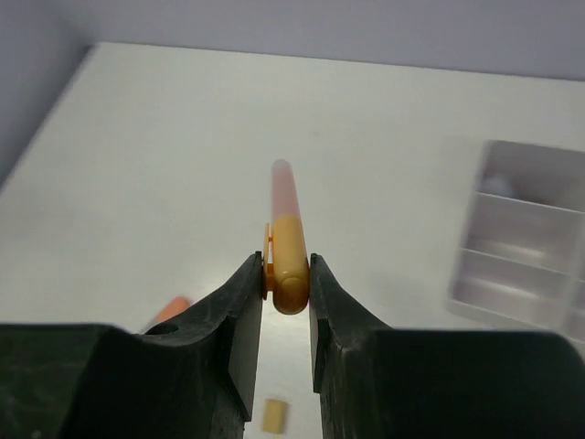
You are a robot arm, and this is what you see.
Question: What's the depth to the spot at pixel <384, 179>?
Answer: Approximately 49.0 cm.

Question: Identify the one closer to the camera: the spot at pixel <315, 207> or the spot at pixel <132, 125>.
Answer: It's the spot at pixel <315, 207>.

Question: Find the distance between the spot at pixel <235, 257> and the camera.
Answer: That's 50.2 cm.

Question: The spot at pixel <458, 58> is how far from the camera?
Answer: Somewhere near 50.7 cm.

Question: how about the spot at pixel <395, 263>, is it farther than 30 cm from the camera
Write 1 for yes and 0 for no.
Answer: 1

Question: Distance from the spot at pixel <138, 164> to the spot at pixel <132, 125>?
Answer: They're about 9.3 cm apart.

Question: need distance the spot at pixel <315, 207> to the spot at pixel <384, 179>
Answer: Estimated: 10.1 cm.

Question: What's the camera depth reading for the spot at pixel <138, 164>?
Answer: Roughly 61.9 cm from the viewpoint.

